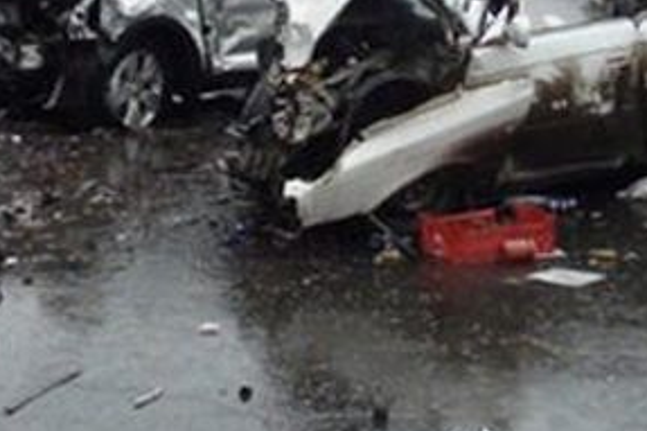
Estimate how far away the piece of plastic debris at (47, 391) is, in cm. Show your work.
Edge pixels: (2, 415), (82, 369)
Physical size ≈ 32.3 cm
Size in the image = √((82 - 2)² + (415 - 369)²) = 92 px
Focal length ≈ 1510 px
Depth = focal length × physical size / size in the image = 1510 × 32.3 / 92 = 530.1 cm
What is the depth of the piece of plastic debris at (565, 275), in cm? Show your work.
Edge pixels: (530, 272), (602, 281)
Physical size ≈ 32.5 cm
Size in the image = √((602 - 530)² + (281 - 272)²) = 73 px
Depth = focal length × physical size / size in the image = 1510 × 32.5 / 73 = 672.3 cm
